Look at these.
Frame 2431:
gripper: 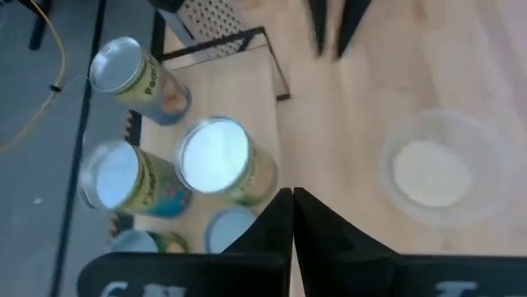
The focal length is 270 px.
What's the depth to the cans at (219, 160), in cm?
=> 21.5
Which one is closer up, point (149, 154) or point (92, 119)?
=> point (149, 154)
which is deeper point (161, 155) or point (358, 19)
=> point (161, 155)
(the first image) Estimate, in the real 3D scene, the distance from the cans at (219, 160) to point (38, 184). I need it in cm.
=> 204.7
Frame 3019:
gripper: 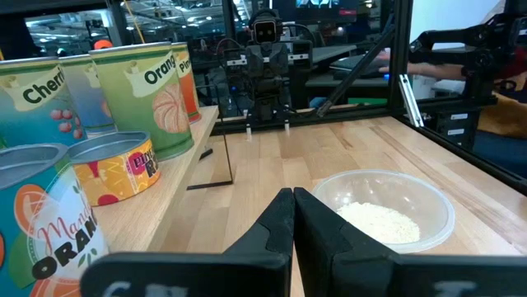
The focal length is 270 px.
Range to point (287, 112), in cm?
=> 76.0
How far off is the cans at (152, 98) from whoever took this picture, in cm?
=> 22.4
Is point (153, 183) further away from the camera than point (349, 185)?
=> no
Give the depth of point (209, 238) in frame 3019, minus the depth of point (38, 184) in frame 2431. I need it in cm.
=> -132.7
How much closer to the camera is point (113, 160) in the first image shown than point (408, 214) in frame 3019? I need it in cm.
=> 9.3
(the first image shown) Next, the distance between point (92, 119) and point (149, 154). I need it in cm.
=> 180.4
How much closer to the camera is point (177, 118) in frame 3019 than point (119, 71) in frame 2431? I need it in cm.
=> 4.2
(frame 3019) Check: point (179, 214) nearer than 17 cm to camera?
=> no
